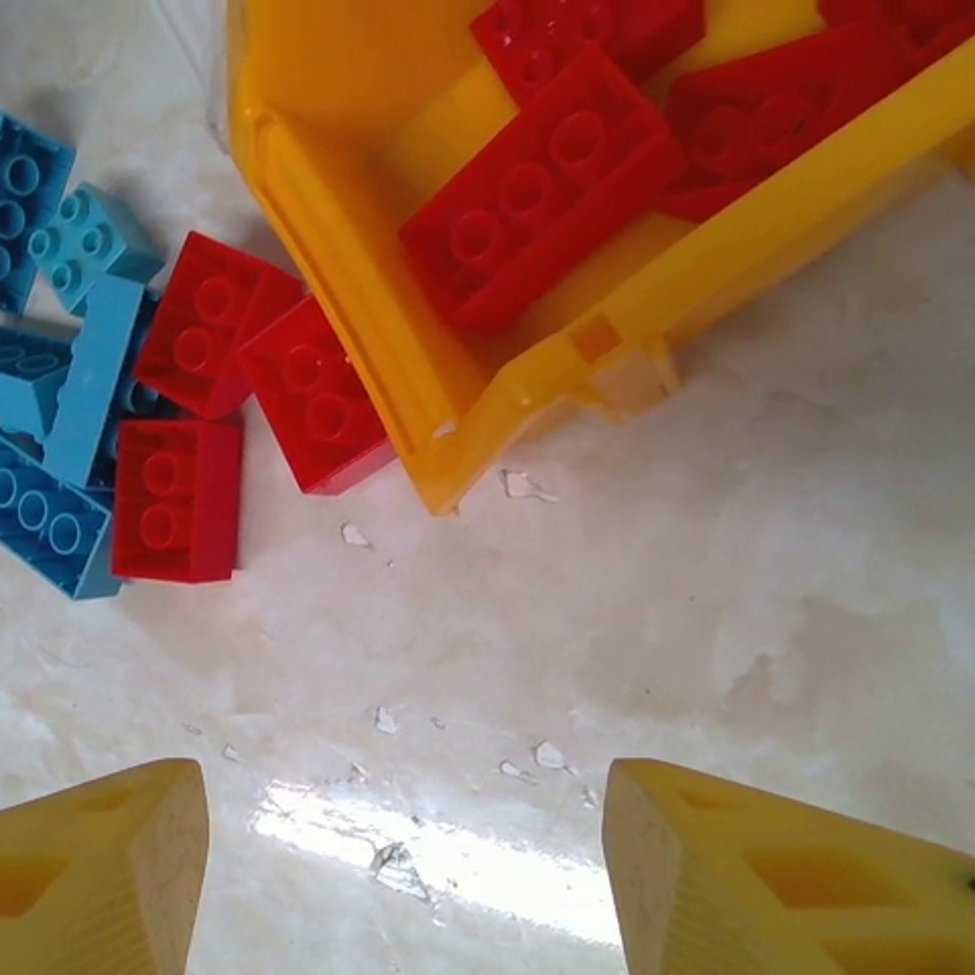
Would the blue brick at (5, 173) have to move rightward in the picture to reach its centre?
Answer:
yes
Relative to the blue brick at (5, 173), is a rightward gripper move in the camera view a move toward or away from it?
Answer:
away from
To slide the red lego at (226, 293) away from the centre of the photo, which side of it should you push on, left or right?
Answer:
right
